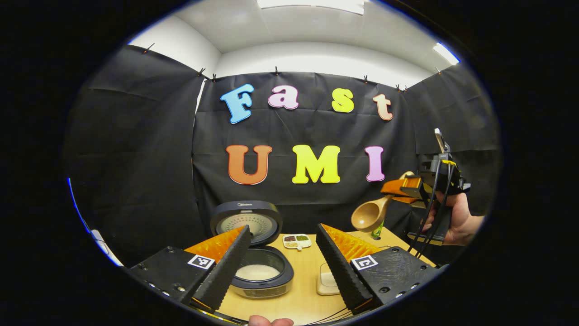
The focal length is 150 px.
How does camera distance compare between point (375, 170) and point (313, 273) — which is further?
point (375, 170)

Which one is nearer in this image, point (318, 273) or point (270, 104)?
point (318, 273)

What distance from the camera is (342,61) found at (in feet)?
3.303

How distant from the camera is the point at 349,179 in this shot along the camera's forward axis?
91.6cm

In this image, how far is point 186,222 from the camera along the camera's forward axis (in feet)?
2.532

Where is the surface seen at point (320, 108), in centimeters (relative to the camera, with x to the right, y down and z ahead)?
(22.6, -46.5, 95.5)

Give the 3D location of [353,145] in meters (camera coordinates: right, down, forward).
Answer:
(0.449, -0.156, 0.932)

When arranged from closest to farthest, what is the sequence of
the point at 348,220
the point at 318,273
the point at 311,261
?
the point at 318,273, the point at 311,261, the point at 348,220

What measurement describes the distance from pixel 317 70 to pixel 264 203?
1291mm

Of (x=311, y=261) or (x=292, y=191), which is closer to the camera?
(x=311, y=261)

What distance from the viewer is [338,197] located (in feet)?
2.999

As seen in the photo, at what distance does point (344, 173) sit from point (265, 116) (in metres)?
0.711

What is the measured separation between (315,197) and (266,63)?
5.344 ft

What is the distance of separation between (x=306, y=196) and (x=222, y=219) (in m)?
0.678

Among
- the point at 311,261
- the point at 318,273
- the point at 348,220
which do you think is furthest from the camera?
the point at 348,220

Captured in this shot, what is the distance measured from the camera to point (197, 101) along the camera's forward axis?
0.904 meters

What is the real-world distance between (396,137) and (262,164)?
1032 mm

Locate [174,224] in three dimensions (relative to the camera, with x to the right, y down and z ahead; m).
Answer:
(-0.778, 0.461, 0.677)

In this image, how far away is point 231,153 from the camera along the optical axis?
0.958 meters

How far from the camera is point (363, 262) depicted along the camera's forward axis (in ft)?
0.201

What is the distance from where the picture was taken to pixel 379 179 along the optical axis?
87.9 cm

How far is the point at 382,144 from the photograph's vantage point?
0.887 meters

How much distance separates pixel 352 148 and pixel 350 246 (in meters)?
0.951
